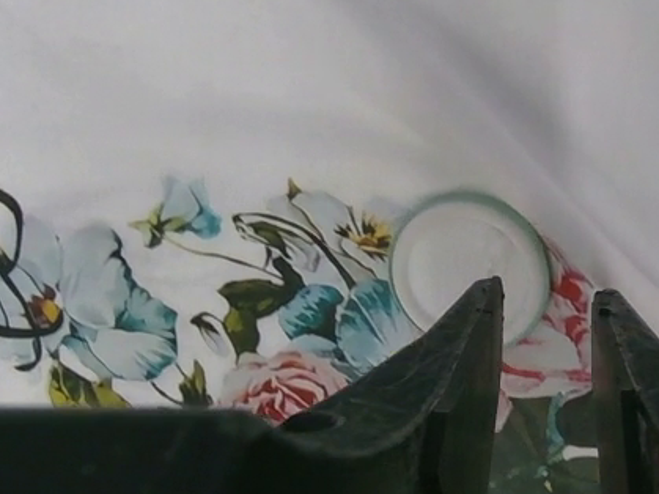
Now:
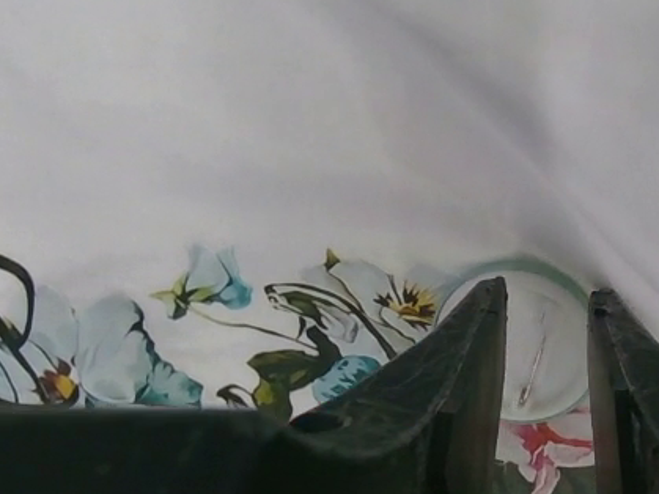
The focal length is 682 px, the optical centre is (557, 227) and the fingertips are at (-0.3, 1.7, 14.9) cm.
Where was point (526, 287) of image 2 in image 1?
[477, 219]
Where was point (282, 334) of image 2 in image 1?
[250, 263]
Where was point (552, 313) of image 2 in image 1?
[501, 244]
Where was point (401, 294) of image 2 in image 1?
[360, 226]
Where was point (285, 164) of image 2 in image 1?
[251, 98]
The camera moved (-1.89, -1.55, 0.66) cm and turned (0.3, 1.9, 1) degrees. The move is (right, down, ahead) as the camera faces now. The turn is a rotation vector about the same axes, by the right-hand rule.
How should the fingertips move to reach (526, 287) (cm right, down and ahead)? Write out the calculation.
In image 1: (477, 219)
Lens distortion: small
With the camera's turn undone = (477, 219) rotated by (-0.3, -1.9, -1) degrees = (454, 224)
Disparity in x = 454 - 526 = -72 px
Pixels from centre = 454 - 557 = -103 px
Depth = (focal length × move right - pixels from centre × move ahead) / disparity = (682 × (-1.89) - (-103) × 0.66) / (-72) = (-1288.98 - (-67.98)) / (-72) = -1221 / (-72) = 17.0 cm
Right of the camera = (x - centre x) × depth / focal length = (526 - 557) × 17.0 / 682 = -0.8 cm
Down from the camera = (y - centre y) × depth / focal length = (287 - 227) × 17.0 / 682 = 1.5 cm
From the fingertips = (right, down, depth) - fingertips = (-0.8, 1.5, 17.0) - (-0.3, 1.7, 14.9) = (-0.5, -0.2, 2.1) cm
Between the fingers? maybe
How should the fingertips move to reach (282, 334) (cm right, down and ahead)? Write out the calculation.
In image 1: (250, 263)
Lens distortion: small
With the camera's turn undone = (250, 263) rotated by (-0.3, -1.9, -1) degrees = (223, 273)
Disparity in y = 273 - 334 = -61 px
Pixels from centre = 273 - 227 = 46 px
Depth = (focal length × move down - pixels from centre × move ahead) / disparity = (682 × (-1.55) - 46 × 0.66) / (-61) = (-1057.1 - 30.36) / (-61) = -1087.46 / (-61) = 17.8 cm
Right of the camera = (x - centre x) × depth / focal length = (282 - 557) × 17.8 / 682 = -7.2 cm
Down from the camera = (y - centre y) × depth / focal length = (334 - 227) × 17.8 / 682 = 2.8 cm
From the fingertips = (right, down, depth) - fingertips = (-7.2, 2.8, 17.8) - (-0.3, 1.7, 14.9) = (-6.9, 1.1, 2.9) cm
Between the fingers? no
